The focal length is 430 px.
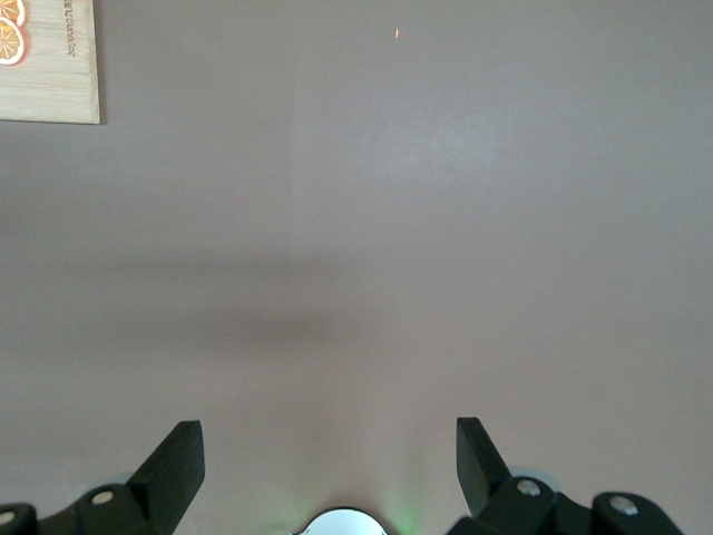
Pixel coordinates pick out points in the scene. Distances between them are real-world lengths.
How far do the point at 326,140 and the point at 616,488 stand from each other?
0.724m

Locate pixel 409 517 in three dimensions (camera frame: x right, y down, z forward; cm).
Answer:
(8.4, 41.6, 71.7)

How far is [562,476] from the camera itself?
0.700 metres

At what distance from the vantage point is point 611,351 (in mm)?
662

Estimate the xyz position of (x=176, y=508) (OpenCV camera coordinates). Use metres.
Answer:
(-0.054, 0.071, 0.126)

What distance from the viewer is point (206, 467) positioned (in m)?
0.704

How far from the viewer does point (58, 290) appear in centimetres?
65.4

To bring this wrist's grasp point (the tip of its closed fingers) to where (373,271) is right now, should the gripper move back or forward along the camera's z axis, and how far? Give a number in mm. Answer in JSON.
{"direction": "forward", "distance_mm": 481}

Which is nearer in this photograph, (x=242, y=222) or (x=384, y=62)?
(x=384, y=62)

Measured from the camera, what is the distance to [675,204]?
622 millimetres

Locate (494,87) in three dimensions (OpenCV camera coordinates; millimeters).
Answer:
(188, -253, 597)

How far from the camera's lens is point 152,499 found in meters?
0.115

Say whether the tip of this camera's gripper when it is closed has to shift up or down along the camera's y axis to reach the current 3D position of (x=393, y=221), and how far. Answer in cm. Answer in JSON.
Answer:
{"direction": "up", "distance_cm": 13.0}

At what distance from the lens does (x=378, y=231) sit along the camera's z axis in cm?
63.4

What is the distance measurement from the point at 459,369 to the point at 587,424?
0.229 metres

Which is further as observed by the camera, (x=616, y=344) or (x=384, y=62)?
(x=616, y=344)

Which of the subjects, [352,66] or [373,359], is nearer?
[352,66]

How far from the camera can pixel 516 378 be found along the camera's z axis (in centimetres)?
67.1

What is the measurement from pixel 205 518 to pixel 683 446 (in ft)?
2.606

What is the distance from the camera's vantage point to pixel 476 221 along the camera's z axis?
63.0 cm

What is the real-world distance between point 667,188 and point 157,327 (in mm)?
787

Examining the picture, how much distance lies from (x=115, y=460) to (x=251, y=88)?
63.1 centimetres

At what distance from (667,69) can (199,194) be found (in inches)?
26.79

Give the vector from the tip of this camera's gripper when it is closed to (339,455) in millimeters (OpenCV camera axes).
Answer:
(-22, 243, 534)

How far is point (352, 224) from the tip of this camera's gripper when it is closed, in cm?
48.5
